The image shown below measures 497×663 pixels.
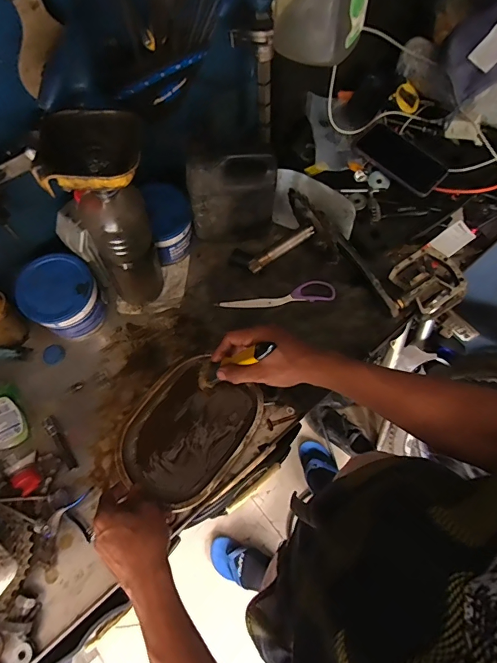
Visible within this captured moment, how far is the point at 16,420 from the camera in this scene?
22.11 inches

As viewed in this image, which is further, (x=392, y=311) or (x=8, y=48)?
(x=392, y=311)

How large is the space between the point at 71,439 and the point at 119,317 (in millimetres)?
193

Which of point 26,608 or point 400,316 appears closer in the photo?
point 26,608

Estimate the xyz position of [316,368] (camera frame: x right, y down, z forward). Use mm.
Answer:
(83, 44, 495)

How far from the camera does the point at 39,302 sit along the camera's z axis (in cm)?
55.6

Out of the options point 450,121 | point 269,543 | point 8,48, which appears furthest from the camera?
point 269,543

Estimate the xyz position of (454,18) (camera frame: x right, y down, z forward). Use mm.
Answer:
(355, -538, 657)

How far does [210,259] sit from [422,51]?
517 mm

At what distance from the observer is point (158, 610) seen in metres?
0.40

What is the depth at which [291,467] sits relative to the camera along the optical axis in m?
1.36

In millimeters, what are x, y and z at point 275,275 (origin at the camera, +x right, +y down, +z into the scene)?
(45, -96, 669)

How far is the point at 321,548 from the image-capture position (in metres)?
0.44

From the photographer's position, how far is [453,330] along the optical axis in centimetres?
123.8

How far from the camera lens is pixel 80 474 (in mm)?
572

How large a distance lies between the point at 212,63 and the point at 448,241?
1.532 feet

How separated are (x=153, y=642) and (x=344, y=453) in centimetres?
105.0

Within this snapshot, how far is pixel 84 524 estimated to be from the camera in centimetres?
54.8

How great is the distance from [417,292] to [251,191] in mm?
303

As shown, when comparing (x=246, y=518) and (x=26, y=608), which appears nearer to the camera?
(x=26, y=608)

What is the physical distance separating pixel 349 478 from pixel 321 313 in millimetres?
249

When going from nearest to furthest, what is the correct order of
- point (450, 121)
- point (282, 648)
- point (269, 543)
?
point (282, 648)
point (450, 121)
point (269, 543)

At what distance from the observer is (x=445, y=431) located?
44.5cm
